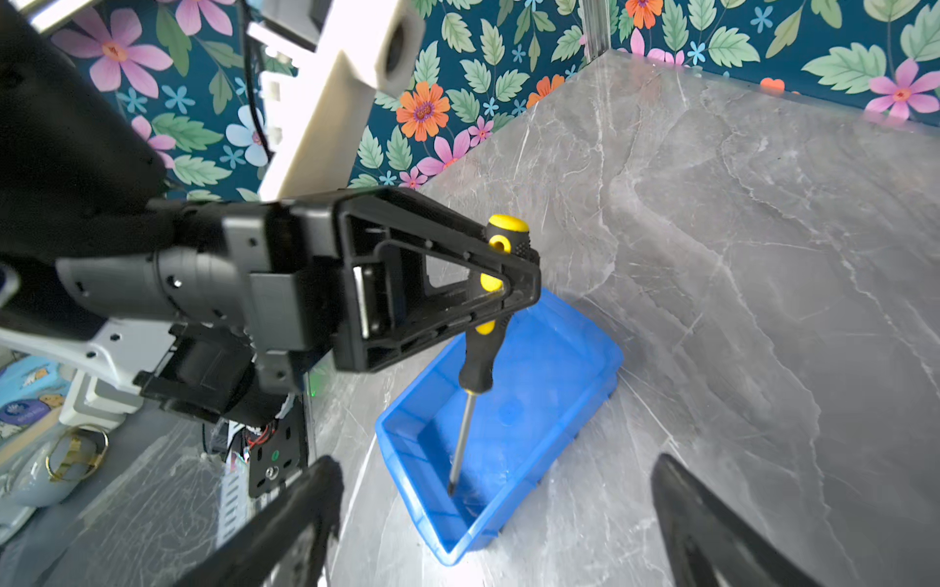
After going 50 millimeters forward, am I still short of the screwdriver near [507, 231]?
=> yes
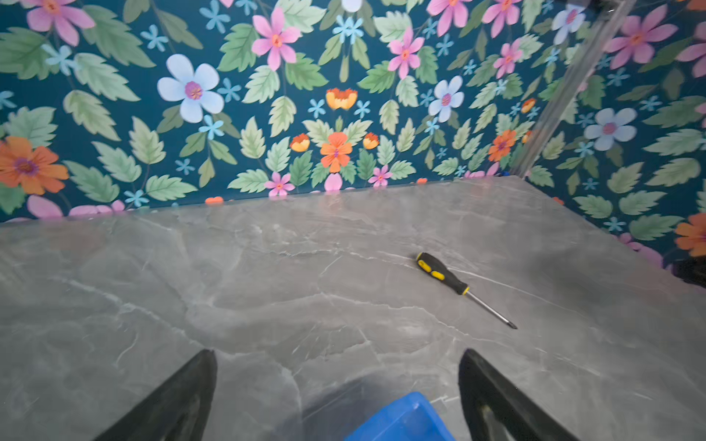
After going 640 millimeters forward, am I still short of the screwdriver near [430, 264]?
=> no
